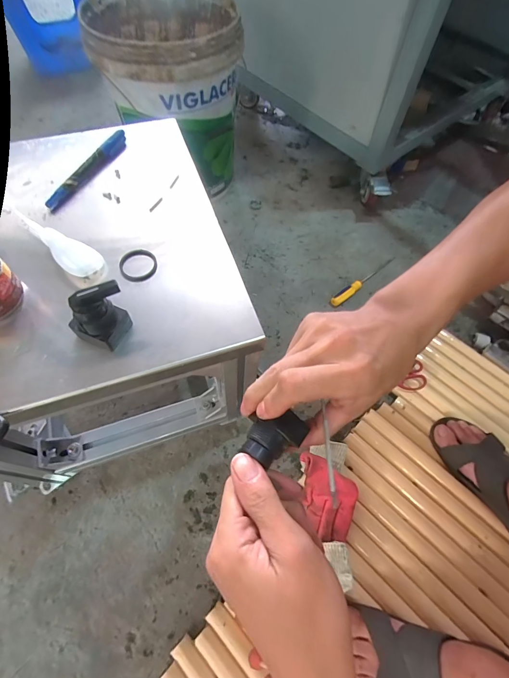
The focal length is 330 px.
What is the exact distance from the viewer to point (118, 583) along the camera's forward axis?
0.48 m

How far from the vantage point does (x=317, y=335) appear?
213 millimetres

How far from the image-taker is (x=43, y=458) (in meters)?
0.40

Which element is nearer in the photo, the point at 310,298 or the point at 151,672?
the point at 151,672

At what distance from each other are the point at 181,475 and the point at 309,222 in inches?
26.50

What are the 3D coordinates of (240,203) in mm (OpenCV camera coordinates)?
(-38, -364, 877)

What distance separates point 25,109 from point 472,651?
1.83 m

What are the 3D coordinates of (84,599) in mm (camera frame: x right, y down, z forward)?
(-247, 378, 473)

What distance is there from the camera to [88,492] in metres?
0.54

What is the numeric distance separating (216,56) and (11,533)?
87.7cm

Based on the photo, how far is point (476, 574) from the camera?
1.545 feet

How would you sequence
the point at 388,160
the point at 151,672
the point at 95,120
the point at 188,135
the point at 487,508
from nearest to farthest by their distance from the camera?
1. the point at 151,672
2. the point at 487,508
3. the point at 188,135
4. the point at 388,160
5. the point at 95,120

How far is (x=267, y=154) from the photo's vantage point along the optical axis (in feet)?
3.21

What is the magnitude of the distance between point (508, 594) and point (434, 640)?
16.1 cm

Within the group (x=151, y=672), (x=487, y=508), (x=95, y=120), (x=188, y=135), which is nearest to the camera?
(x=151, y=672)

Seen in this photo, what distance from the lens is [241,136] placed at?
39.14 inches

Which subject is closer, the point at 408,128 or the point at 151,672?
the point at 151,672

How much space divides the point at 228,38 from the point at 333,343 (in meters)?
0.67

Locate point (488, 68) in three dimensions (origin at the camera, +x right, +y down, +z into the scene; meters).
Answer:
(0.759, -0.879, 1.060)

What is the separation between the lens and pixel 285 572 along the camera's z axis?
170 mm

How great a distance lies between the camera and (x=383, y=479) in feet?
1.73

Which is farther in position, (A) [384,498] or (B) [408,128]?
(B) [408,128]

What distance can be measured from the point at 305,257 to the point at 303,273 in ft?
0.17
